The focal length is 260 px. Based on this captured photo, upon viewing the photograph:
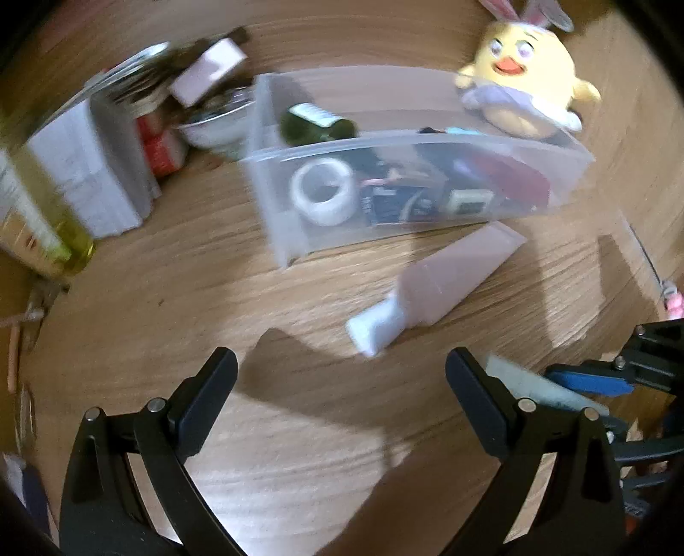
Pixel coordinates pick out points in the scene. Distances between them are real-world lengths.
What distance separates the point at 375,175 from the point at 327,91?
154 millimetres

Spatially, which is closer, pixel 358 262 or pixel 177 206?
pixel 358 262

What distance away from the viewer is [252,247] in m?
0.167

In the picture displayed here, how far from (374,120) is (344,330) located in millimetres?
219

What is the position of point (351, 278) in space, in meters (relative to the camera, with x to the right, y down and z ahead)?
(0.006, 0.001, 0.153)

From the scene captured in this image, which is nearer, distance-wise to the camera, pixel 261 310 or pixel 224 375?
pixel 224 375

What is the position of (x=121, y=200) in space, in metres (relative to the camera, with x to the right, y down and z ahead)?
(-0.183, -0.063, 0.154)

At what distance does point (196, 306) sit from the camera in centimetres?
14.4

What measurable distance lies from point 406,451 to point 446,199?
0.457 feet

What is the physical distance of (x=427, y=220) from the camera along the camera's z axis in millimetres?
159

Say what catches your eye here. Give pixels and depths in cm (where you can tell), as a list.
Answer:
- white cap (378, 326): 11.6 cm
- yellow-green bottle (39, 223)
- clear plastic bin (274, 214)

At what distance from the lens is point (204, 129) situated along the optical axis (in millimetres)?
191

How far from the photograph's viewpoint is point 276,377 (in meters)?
0.122

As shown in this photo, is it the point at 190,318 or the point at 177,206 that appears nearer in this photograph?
the point at 190,318

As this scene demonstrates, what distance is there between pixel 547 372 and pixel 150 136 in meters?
0.349

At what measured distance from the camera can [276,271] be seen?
0.156 meters

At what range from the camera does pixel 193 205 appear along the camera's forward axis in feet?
0.642

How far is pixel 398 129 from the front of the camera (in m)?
0.252
